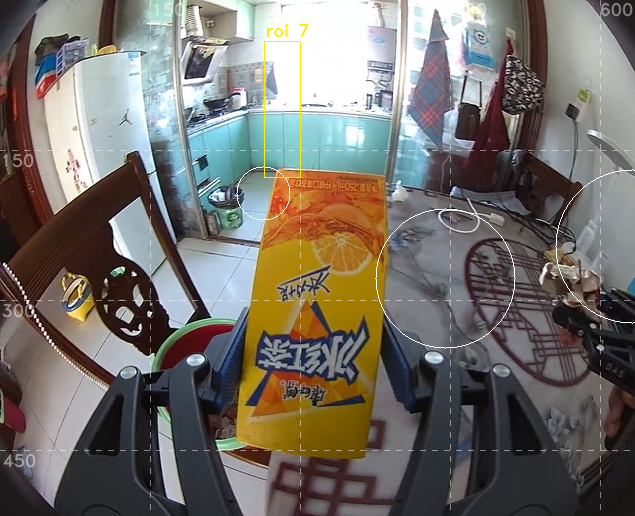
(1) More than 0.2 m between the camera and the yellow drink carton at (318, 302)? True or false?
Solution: false
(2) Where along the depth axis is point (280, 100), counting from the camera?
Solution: around 2.68 m
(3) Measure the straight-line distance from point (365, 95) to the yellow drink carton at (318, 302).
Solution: around 3.04 m
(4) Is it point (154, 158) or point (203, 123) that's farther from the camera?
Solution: point (203, 123)
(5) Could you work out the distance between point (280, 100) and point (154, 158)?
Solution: around 1.92 m
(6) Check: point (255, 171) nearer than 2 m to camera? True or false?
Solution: false
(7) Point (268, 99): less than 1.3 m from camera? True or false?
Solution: false
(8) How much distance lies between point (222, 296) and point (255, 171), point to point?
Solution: around 1.94 m
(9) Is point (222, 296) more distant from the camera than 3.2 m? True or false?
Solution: false
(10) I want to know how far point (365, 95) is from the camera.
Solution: around 2.44 m
